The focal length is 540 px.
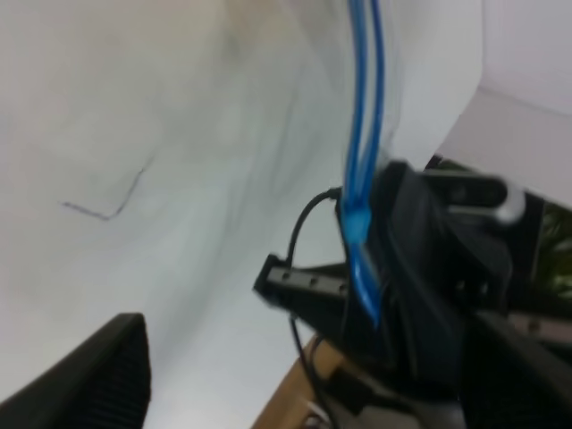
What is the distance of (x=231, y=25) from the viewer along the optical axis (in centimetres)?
27.5

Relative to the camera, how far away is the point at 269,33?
302 millimetres

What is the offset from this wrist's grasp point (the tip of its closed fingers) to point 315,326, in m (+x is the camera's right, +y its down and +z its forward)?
(0.007, 0.013, 0.092)

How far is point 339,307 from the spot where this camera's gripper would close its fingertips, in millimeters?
87

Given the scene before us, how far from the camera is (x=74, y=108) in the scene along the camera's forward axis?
22.6 cm

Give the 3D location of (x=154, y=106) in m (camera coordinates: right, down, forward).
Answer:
(-0.065, -0.053, 0.260)

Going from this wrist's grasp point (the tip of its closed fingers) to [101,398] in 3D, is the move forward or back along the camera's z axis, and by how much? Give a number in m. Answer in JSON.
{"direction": "back", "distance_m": 0.028}

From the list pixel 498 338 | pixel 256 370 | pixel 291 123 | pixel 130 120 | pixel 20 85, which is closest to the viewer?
pixel 498 338

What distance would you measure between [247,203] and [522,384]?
28.5 centimetres

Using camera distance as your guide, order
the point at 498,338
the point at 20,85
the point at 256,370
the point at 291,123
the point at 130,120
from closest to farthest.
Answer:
the point at 498,338 → the point at 20,85 → the point at 130,120 → the point at 291,123 → the point at 256,370

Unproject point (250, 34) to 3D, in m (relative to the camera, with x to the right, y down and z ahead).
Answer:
(-0.021, -0.098, 0.290)

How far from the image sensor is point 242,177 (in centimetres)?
35.0

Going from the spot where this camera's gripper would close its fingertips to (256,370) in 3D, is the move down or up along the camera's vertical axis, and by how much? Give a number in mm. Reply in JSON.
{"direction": "down", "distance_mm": 118}

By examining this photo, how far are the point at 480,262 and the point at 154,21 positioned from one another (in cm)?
16.7

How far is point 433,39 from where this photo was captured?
52.6cm

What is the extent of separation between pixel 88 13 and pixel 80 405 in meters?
0.170

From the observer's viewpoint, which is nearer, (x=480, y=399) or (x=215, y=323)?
(x=480, y=399)

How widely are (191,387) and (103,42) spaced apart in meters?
0.296

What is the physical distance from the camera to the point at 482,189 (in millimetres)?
249

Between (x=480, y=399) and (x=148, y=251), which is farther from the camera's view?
(x=148, y=251)

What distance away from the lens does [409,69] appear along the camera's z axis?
512mm

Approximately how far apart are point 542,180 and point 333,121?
0.618 m

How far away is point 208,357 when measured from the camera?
43.3cm

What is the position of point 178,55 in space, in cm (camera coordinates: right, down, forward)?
(-5.3, -7.6, 25.7)

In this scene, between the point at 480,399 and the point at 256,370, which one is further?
the point at 256,370

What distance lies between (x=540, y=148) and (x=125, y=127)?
75.5cm

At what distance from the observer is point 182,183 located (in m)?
0.304
